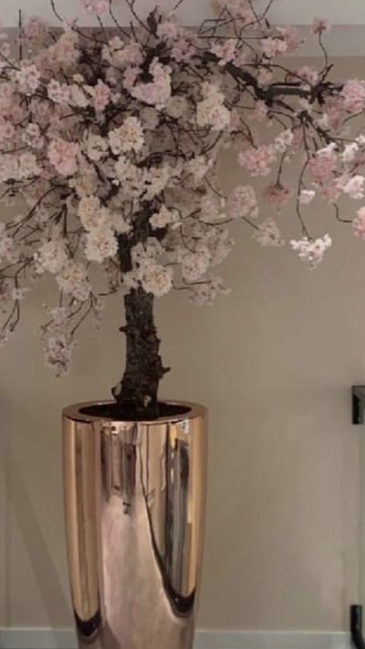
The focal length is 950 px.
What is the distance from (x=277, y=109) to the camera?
2.91 m

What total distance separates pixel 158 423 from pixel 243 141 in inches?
35.7

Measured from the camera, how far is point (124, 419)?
284cm

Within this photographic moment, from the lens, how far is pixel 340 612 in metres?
3.61

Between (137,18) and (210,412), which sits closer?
(137,18)

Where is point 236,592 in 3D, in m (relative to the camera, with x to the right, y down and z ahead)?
(0.20, 1.02, 3.62)

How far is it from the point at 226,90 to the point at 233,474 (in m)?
1.43

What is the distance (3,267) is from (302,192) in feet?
3.27

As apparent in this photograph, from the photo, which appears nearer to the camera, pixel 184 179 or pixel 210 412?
pixel 184 179

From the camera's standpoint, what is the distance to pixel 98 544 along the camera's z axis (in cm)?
283

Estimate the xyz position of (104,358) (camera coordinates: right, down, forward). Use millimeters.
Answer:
(-293, 129, 3555)

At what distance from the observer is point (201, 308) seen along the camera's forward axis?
3539 mm

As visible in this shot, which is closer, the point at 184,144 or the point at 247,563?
the point at 184,144

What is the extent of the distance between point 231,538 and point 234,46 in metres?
1.83

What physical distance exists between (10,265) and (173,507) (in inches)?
38.2

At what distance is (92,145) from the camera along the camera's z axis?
2559 mm

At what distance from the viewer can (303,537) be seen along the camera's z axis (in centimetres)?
360

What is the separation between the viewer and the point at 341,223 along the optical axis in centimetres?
351

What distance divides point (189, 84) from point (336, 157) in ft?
1.57

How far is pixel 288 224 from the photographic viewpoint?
11.5ft

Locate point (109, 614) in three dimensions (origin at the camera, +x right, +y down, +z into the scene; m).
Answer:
(-0.22, 0.87, 2.83)
